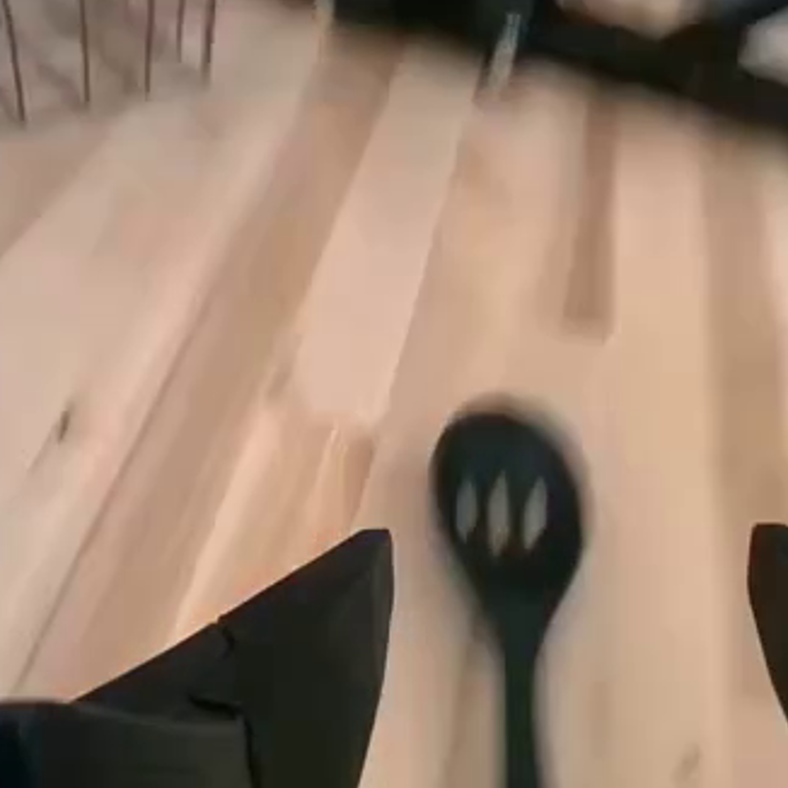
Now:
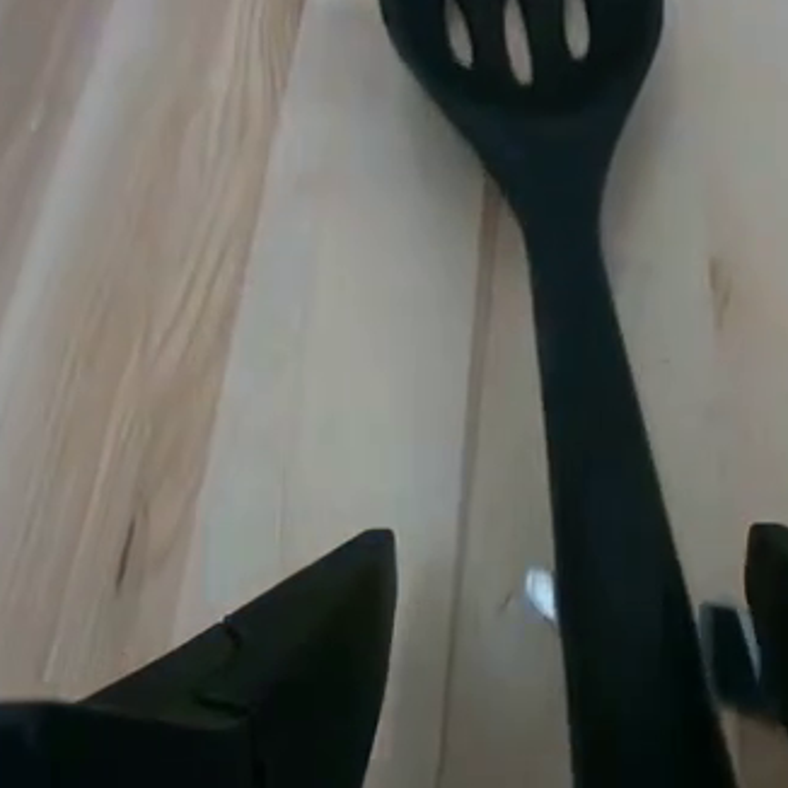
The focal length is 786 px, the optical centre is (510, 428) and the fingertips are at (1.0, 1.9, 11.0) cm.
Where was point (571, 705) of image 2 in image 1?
out of view
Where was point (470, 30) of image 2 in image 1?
[482, 523]
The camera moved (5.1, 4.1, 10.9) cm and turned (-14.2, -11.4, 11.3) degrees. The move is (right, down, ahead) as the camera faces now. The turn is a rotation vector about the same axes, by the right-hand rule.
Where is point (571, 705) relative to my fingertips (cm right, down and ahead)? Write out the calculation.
Match in image 1: out of view, so can't triangulate
Depth ≈ 11.0 cm
Right of the camera = (x - centre x) * depth / focal length = (571 - 510) * 11.0 / 786 = 0.9 cm
Down from the camera = (y - centre y) * depth / focal length = (705 - 428) * 11.0 / 786 = 3.9 cm
From the fingertips = (right, down, depth) - fingertips = (0.9, 3.9, 11.0) - (1.0, 1.9, 11.0) = (-0.1, 2.0, 0.0) cm
Is that point where the fingertips would close? no
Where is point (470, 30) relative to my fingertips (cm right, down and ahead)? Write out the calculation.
Match in image 1: (482, 523)
Lens distortion: small
With the camera's turn undone = (482, 523) rotated by (14.2, 11.4, -11.3) degrees = (639, 316)
Disparity in y = 316 - 30 = 286 px
Pixels from centre = 316 - 428 = -112 px
Depth = (focal length * move down - pixels from centre * move ahead) / disparity = (786 * 4.1 - (-112) * 10.9) / 286 = (3222.6 - (-1220.8)) / 286 = 4443.4 / 286 = 15.5 cm
Right of the camera = (x - centre x) * depth / focal length = (470 - 510) * 15.5 / 786 = -0.8 cm
Down from the camera = (y - centre y) * depth / focal length = (30 - 428) * 15.5 / 786 = -7.8 cm
From the fingertips = (right, down, depth) - fingertips = (-0.8, -7.8, 15.5) - (1.0, 1.9, 11.0) = (-1.8, -9.7, 4.5) cm
Is that point where the fingertips would close? no
